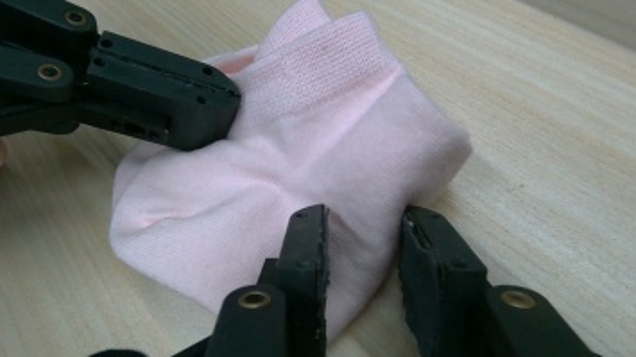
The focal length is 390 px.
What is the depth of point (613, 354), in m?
0.095
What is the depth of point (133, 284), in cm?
12.9
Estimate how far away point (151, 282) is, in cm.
12.8
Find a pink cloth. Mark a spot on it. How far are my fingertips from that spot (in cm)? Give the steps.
Where the fingertips would meet: at (361, 237), depth ≈ 11.2 cm
Pink cloth: at (343, 142), depth ≈ 9.6 cm
Ahead = object depth - fingertip depth = 9.6 - 11.2 = -1.6 cm
Right of the fingertips ≈ -0.6 cm
Down from the fingertips ≈ -2.4 cm
Distance = sqrt(ahead^2 + right^2 + down^2) = sqrt((-1.6)^2 + (-0.6)^2 + (-2.4)^2) = 2.9 cm
